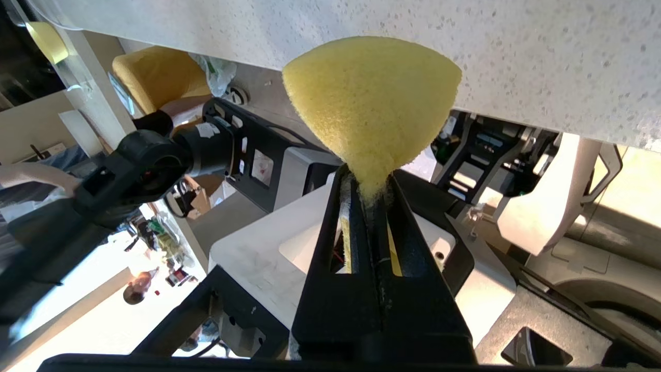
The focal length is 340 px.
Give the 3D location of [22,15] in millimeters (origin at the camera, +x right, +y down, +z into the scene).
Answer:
(-911, -502, 990)

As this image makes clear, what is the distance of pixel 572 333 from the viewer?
0.35 metres

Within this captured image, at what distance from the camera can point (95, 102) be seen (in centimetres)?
113.7

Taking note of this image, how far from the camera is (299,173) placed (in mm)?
522

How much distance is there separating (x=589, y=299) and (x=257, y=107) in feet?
6.01

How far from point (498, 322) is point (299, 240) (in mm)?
258

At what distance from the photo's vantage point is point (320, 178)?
1.681 ft

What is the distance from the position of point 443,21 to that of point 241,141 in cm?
41.7

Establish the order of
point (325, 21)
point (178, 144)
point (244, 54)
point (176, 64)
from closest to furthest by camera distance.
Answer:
point (325, 21), point (244, 54), point (178, 144), point (176, 64)

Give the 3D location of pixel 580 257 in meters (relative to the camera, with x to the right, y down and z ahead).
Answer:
(0.822, 0.234, 1.084)

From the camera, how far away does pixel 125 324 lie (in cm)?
329.1

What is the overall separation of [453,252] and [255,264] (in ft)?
0.81

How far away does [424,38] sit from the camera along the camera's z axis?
27.9 cm

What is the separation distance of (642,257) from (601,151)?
521 mm

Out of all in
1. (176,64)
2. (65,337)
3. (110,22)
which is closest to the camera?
(110,22)

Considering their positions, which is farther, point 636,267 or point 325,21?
point 636,267

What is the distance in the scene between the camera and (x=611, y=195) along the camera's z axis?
1.02 m

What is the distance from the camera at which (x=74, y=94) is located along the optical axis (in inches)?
49.48

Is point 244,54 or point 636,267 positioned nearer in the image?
point 244,54

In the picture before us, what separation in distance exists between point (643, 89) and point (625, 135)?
0.03 metres

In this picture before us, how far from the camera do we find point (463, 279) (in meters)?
0.40

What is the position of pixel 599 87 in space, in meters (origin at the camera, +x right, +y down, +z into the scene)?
(0.179, -0.065, 0.219)

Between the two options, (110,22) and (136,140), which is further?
(110,22)
